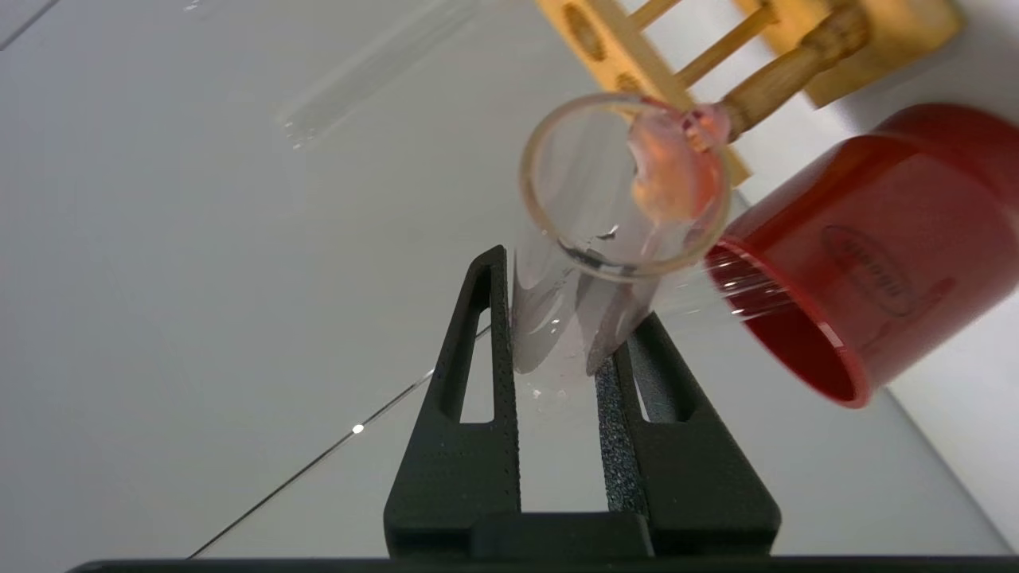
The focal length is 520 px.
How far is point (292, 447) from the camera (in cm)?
41.7
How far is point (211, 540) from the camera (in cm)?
43.1
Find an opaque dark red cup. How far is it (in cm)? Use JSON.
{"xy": [882, 235], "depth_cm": 16.2}
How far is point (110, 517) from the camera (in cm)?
43.6
